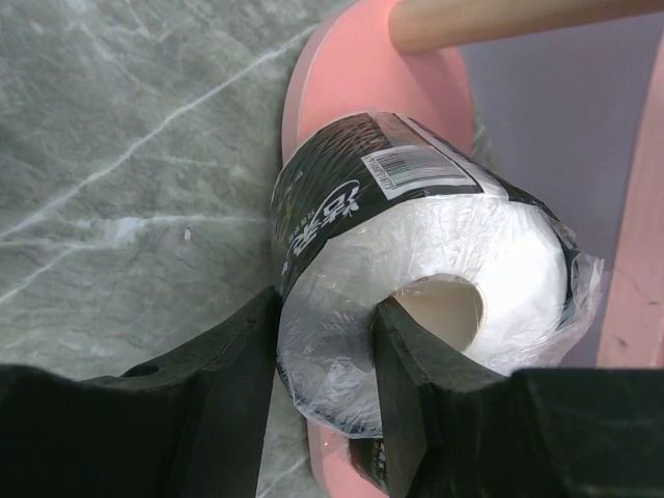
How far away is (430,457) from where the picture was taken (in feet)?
0.20

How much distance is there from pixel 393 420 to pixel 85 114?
0.577ft

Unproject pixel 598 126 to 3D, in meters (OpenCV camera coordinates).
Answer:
(0.223, -0.104, 0.349)

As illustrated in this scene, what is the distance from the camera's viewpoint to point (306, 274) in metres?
0.12

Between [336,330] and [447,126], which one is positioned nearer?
[336,330]

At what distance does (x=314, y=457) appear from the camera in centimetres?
29.8

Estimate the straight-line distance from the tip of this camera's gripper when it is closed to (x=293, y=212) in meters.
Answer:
0.03

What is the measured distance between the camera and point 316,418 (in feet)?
0.45

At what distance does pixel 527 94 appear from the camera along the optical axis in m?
0.36

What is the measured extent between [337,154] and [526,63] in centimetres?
28.0

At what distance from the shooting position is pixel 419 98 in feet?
0.91

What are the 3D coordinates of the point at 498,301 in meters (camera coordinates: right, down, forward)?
(0.050, 0.017, 0.129)

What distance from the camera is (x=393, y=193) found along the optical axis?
0.12 metres

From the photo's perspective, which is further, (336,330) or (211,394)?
(336,330)

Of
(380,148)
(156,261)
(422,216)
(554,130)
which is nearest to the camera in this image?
(422,216)

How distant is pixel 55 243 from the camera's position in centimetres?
17.6

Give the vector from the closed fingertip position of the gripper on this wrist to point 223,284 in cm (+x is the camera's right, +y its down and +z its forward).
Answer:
(-6.2, 0.4, 8.7)

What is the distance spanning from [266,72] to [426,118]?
11.9 centimetres

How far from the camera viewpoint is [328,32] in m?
0.22

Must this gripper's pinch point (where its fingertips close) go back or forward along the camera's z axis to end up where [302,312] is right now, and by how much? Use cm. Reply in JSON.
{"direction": "back", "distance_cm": 2.6}

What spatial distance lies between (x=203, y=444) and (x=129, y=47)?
180 millimetres

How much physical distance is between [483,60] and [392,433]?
36.7 centimetres

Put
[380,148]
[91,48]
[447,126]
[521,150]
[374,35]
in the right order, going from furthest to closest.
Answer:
[521,150] > [447,126] > [374,35] > [91,48] > [380,148]

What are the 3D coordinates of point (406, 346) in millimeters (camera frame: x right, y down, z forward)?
(15, 22, 90)

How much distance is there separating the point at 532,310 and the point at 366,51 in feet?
0.58

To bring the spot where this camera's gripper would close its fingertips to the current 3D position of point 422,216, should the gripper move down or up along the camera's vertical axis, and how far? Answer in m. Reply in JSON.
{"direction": "up", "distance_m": 0.027}

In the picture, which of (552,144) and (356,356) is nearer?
(356,356)
